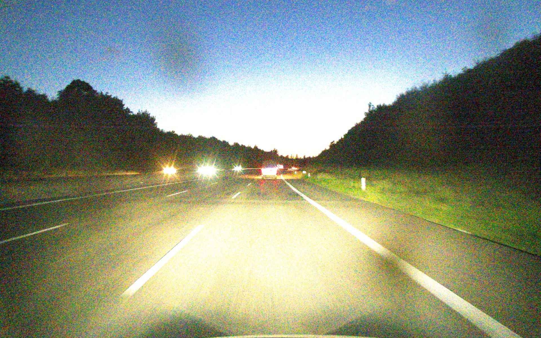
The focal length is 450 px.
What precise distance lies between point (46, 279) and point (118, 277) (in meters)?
0.90

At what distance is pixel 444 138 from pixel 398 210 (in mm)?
18703

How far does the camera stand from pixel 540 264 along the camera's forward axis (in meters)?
7.43

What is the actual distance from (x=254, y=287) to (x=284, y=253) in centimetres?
226

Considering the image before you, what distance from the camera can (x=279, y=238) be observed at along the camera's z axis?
962 centimetres

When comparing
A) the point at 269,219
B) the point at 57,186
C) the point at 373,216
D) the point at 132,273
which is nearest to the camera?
the point at 132,273

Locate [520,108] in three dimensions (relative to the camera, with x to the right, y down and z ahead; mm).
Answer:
(14147, -3195, 26229)

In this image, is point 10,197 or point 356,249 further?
point 10,197

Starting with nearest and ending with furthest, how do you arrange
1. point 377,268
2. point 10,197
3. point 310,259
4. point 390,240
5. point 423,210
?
point 377,268 < point 310,259 < point 390,240 < point 423,210 < point 10,197

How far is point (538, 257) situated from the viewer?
313 inches

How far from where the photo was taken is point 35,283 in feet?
19.1

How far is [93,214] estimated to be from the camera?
1378 centimetres

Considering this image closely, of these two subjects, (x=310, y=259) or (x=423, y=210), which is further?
(x=423, y=210)

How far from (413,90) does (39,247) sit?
53266 mm

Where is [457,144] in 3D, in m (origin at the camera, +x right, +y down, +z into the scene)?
(11.57, -1.32, 28.86)

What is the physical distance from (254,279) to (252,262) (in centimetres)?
115

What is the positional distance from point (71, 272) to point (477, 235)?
859 cm

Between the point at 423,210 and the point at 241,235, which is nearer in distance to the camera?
the point at 241,235

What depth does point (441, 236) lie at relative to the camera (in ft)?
34.0

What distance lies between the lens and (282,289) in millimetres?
5629

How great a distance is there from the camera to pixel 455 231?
443 inches

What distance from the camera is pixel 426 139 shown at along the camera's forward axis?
132 ft

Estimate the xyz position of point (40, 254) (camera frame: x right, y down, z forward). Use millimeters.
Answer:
(-4003, 1430, 7765)
